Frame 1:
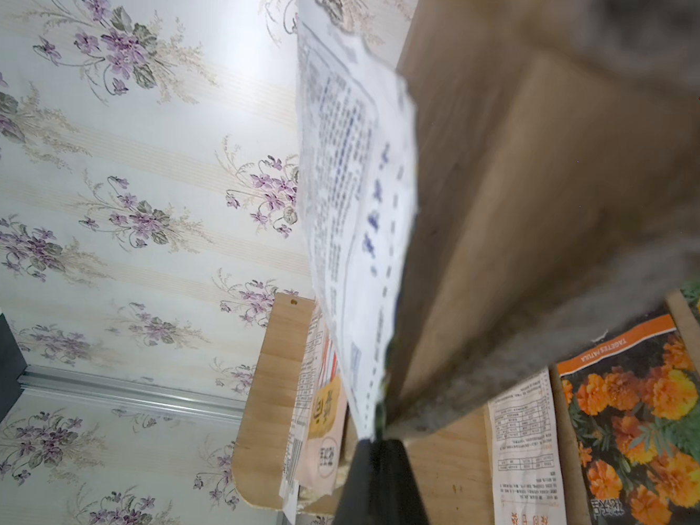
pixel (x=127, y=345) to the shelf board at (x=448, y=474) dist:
62.3 cm
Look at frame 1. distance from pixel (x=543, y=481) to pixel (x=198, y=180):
48.9 cm
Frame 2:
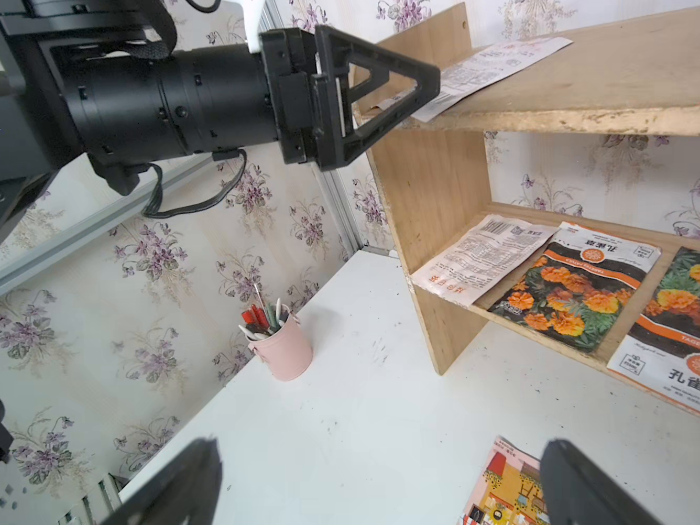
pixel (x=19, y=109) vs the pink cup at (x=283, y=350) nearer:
pixel (x=19, y=109)
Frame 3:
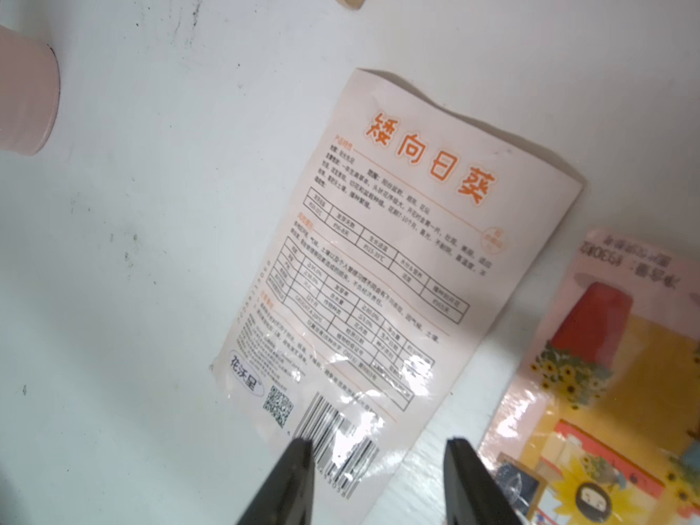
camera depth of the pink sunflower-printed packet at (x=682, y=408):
10.4 cm
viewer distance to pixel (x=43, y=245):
30.7 cm
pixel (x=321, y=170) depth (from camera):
17.0 cm
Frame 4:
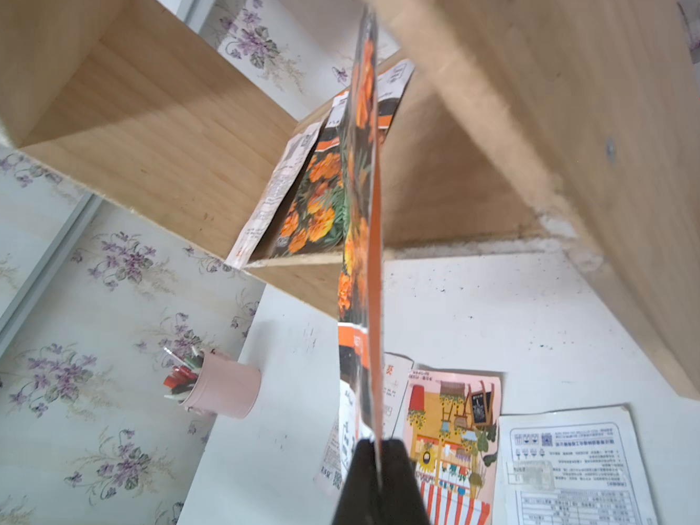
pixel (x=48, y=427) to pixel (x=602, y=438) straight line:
85.2 cm
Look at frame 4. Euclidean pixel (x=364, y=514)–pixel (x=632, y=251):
13.9 cm
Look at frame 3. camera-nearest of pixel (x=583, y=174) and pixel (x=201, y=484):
pixel (x=583, y=174)
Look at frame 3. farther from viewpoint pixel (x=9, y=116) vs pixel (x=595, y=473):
pixel (x=9, y=116)
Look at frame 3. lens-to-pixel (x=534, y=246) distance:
12.5 cm
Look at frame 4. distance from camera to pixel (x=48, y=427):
67.2 cm
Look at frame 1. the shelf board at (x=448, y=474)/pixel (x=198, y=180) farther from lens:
pixel (x=198, y=180)
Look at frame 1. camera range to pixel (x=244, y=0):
34.0 cm
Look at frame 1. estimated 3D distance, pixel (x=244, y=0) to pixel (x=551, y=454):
47.3 cm
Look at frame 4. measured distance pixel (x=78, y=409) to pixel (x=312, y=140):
69.1 cm
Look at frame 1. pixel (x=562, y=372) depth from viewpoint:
29.7 cm
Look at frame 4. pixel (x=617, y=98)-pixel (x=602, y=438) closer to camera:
pixel (x=617, y=98)
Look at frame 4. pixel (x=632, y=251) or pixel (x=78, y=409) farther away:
pixel (x=78, y=409)
